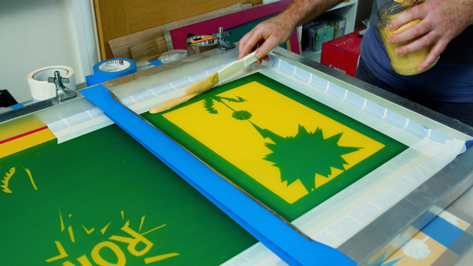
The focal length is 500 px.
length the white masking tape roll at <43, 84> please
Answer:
approx. 10.3 cm
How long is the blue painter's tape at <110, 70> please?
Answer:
approx. 12.5 cm
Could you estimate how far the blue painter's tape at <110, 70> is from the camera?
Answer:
approx. 119.4 cm
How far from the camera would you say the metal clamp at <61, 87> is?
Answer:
approx. 102.7 cm
